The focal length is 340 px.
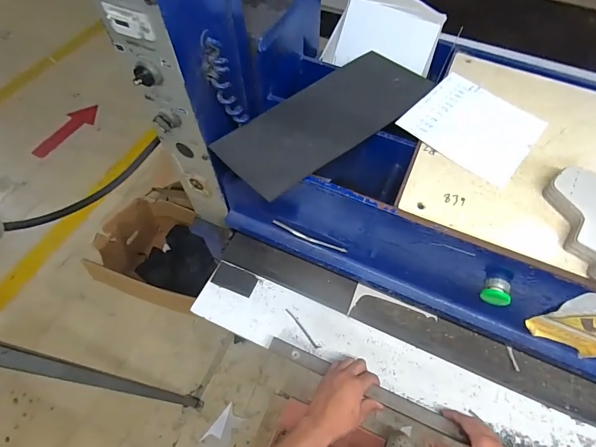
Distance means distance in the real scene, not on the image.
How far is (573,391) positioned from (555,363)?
0.253 ft

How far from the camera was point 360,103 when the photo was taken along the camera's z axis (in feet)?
1.914

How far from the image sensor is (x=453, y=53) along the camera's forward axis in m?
0.687

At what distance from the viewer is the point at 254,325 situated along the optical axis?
0.671 m

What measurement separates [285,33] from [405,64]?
26.4 cm

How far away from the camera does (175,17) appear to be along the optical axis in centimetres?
39.4

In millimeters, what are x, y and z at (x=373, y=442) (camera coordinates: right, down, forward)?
(294, 849, 1295)

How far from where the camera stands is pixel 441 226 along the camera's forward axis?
447 millimetres

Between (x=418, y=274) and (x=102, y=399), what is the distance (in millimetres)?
1630

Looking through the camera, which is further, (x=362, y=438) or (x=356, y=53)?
(x=362, y=438)

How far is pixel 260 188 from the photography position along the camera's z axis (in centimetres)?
47.8

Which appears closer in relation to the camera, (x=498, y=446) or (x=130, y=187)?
(x=498, y=446)

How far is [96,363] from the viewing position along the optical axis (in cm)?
175.0

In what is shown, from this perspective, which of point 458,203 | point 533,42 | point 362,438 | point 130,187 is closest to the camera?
point 458,203

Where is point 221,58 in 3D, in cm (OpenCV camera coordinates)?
(-10.2, -22.4, 46.9)

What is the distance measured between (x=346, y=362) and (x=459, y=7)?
1693 millimetres

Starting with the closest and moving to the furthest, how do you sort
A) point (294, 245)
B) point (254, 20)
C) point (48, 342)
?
point (254, 20), point (294, 245), point (48, 342)

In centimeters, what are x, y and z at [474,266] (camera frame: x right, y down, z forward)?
(26.2, 6.3, 48.6)

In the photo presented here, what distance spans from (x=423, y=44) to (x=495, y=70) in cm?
15.2

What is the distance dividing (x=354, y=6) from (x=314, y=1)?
8.6 centimetres

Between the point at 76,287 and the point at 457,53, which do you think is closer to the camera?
the point at 457,53

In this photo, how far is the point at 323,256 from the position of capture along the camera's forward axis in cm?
64.1

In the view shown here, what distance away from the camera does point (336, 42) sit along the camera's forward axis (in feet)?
2.460
